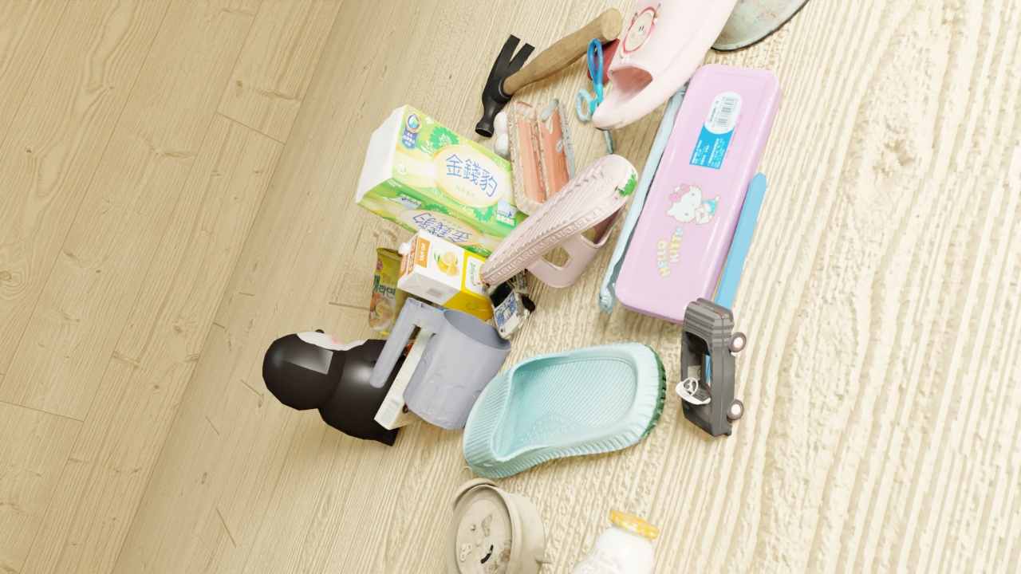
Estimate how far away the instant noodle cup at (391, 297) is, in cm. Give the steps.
Endpoints: (395, 249), (384, 336)
Actual span ~ 11.9 cm
Span in pixels = sqrt((395 - 384)**2 + (336 - 249)**2) = 88 px
Focal length ~ 730 px
Distance = focal length * actual span / span in pixels = 730 * 11.9 / 88 = 98.7 cm
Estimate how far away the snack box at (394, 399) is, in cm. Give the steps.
Endpoints: (421, 301), (391, 429)
Actual span ~ 15.4 cm
Span in pixels = sqrt((421 - 391)**2 + (429 - 301)**2) = 131 px
Distance = focal length * actual span / span in pixels = 730 * 15.4 / 131 = 85.8 cm
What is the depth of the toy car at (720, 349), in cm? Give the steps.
Endpoints: (715, 303), (711, 435)
Actual span ~ 9.0 cm
Span in pixels = sqrt((715 - 711)**2 + (435 - 303)**2) = 132 px
Distance = focal length * actual span / span in pixels = 730 * 9.0 / 132 = 49.8 cm
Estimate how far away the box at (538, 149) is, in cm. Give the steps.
Endpoints: (518, 100), (531, 214)
Actual span ~ 13.1 cm
Span in pixels = sqrt((531 - 518)**2 + (214 - 100)**2) = 115 px
Distance = focal length * actual span / span in pixels = 730 * 13.1 / 115 = 83.2 cm
